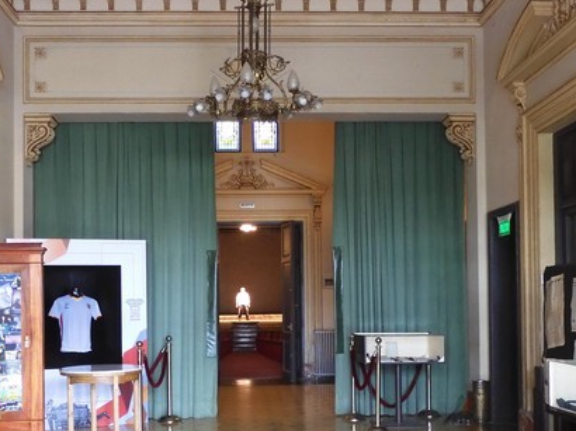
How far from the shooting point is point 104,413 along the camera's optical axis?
8.78 metres

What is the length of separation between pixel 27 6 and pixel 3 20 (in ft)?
1.66

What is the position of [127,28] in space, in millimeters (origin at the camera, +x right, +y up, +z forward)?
(-1944, 2233, 9223)

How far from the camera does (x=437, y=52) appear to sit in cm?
943

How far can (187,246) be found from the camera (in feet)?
32.0

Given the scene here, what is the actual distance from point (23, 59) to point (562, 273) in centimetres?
665

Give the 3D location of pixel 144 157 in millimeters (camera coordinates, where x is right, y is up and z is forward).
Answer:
(-1874, 737, 9785)

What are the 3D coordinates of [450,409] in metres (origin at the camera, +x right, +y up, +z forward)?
(2.06, -2.47, 9.40)

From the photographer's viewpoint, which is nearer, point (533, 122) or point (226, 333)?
point (533, 122)

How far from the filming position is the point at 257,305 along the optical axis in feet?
74.8

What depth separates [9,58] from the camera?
353 inches

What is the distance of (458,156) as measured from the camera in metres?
9.85

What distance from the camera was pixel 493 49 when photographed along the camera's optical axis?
29.5 ft

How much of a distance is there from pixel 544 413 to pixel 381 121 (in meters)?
4.37

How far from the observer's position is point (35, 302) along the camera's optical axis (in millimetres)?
5915

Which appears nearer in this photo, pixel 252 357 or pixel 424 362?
pixel 424 362

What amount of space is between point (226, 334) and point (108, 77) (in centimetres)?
1242

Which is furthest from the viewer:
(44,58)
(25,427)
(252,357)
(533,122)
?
(252,357)

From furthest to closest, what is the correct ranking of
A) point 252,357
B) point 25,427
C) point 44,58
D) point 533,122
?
point 252,357 → point 44,58 → point 533,122 → point 25,427

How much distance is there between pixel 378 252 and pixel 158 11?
4.02m

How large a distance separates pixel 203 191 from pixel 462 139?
11.0 ft

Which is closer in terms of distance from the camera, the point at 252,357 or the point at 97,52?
the point at 97,52

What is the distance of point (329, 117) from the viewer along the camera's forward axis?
952 cm
